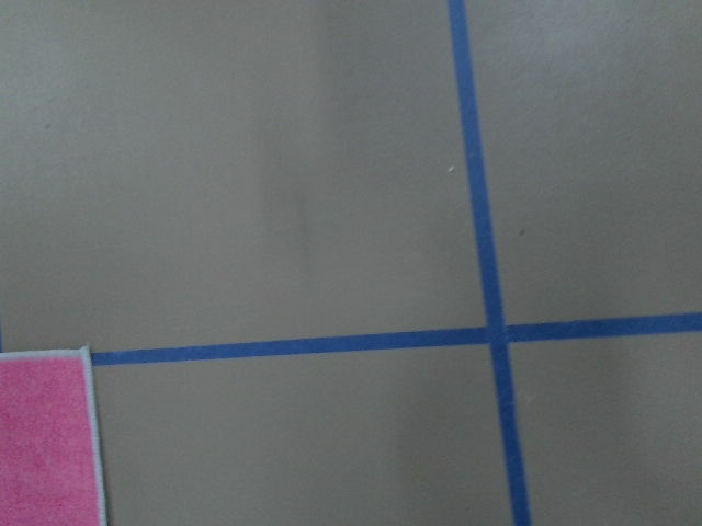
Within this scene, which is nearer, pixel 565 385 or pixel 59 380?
pixel 565 385

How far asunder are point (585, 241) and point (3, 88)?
0.453 metres

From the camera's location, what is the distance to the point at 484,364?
28.7 centimetres

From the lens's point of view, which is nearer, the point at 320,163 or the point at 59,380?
the point at 320,163

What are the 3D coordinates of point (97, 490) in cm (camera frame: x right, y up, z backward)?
(-19.2, -17.3, -38.1)

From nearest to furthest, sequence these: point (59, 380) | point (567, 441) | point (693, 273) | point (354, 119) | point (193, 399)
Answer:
point (693, 273)
point (567, 441)
point (354, 119)
point (193, 399)
point (59, 380)

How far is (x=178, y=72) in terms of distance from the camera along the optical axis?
1.161ft

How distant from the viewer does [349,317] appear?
313 millimetres

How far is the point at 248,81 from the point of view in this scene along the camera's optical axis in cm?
33.5

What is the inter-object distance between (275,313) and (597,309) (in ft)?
0.624

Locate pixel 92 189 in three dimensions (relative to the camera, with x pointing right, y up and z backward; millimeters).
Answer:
(-195, 55, -382)

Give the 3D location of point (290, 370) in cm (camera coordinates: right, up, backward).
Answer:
(-4.0, -7.1, -32.8)

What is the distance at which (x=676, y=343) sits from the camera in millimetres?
255

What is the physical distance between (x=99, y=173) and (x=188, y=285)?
0.376ft

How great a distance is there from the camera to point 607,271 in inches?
10.45

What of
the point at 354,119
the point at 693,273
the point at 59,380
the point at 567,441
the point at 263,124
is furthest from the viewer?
the point at 59,380

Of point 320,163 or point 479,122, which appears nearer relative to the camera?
point 479,122

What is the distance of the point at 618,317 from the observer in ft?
0.865

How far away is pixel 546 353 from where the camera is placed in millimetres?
276

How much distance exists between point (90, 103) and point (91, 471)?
279 millimetres

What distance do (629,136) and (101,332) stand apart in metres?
0.371

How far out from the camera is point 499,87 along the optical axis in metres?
0.281

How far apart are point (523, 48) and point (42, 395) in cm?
42.3
